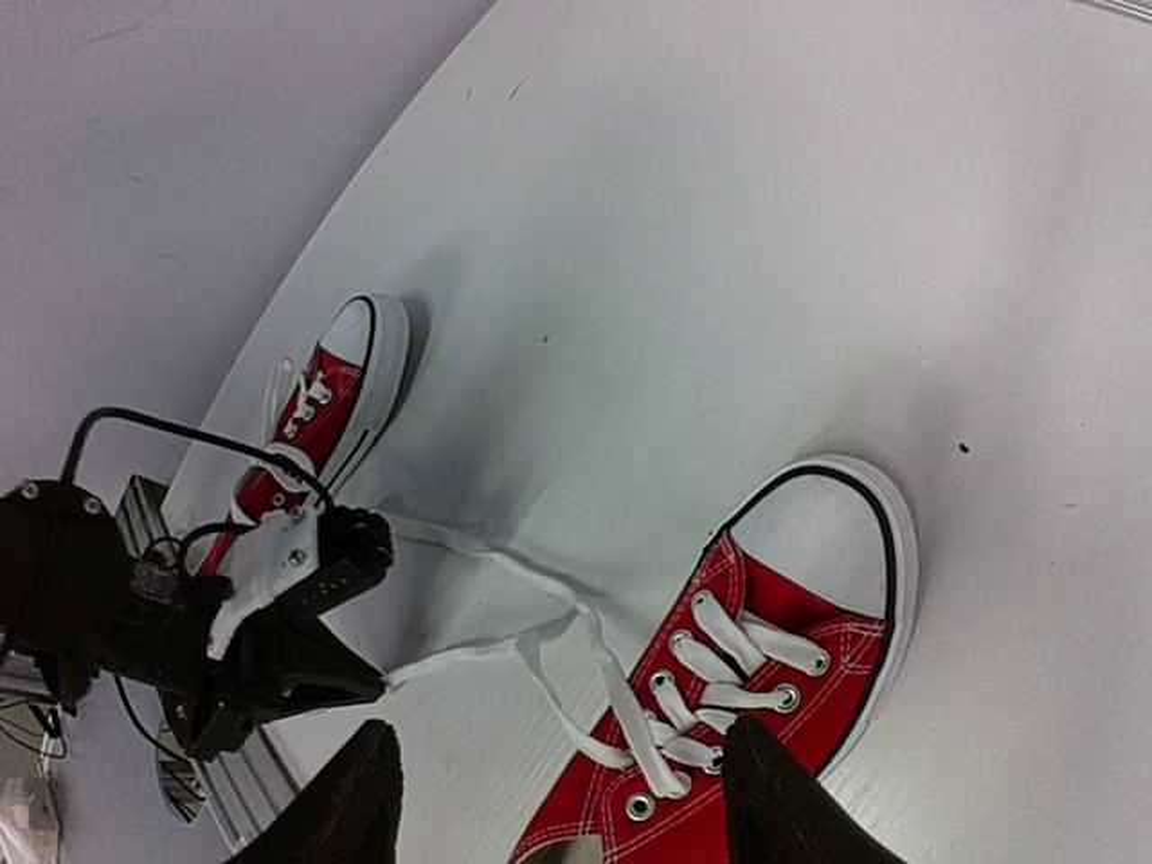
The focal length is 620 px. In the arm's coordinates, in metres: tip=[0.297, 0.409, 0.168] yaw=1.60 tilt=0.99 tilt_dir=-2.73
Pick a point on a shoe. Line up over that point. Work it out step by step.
Shoe: pixel (785, 630)
Spot straight below the gripper: (771, 705)
Offset right in the picture ≈ 0.015 m
Offset up in the picture ≈ 0.027 m
Picture right, in the arm's axes = (cos(yaw), sin(yaw)) = (cos(1.60), sin(1.60)) = (-0.029, 1.000)
Picture up, in the arm's axes = (-sin(yaw), cos(yaw)) = (-1.000, -0.029)
Move = offset right × picture right + offset up × picture up = 0.015 × (-0.029, 1.000) + 0.027 × (-1.000, -0.029) = (-0.027, 0.014) m
Target = tip + move = (0.297, 0.409) + (-0.027, 0.014) = (0.270, 0.423) m
Distance to move = √((-0.027)² + 0.014²) = 0.030 m
Lined up already (within 0.02 m)? 0.030 ≥ 0.02, so no
